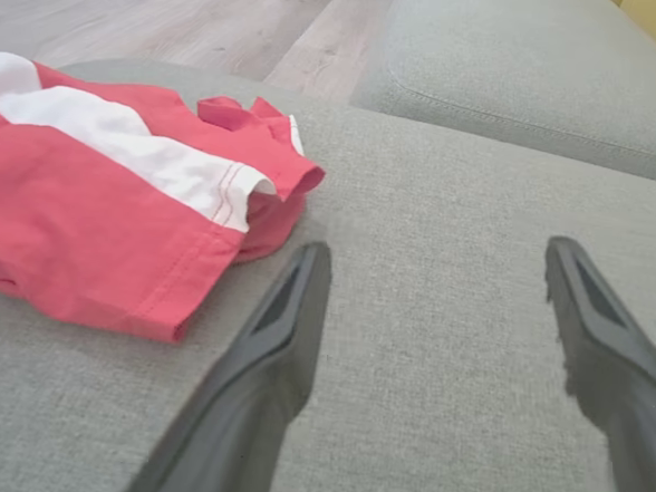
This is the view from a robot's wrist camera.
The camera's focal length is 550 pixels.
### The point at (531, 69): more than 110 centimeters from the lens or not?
no

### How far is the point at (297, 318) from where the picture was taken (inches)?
approximately 4 inches

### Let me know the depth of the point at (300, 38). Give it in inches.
approximately 64 inches

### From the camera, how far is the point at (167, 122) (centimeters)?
approximately 30 centimeters

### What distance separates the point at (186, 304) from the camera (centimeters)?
approximately 22 centimeters

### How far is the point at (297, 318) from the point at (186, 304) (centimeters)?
approximately 14 centimeters

